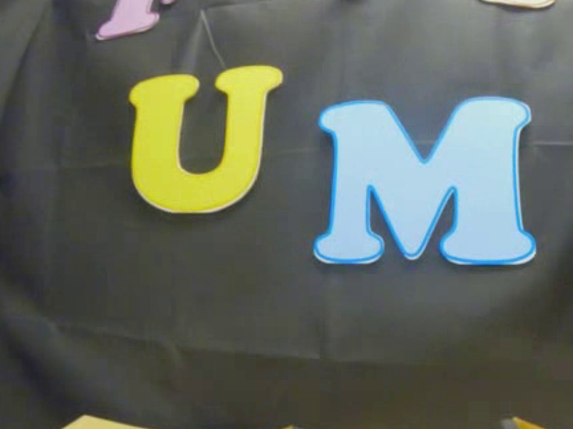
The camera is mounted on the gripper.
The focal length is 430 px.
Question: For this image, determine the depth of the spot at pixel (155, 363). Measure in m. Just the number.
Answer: 0.764

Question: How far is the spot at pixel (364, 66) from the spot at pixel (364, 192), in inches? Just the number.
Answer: 10.9

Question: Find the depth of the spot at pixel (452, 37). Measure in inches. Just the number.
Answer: 28.1

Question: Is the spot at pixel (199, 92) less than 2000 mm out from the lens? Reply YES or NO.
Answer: YES

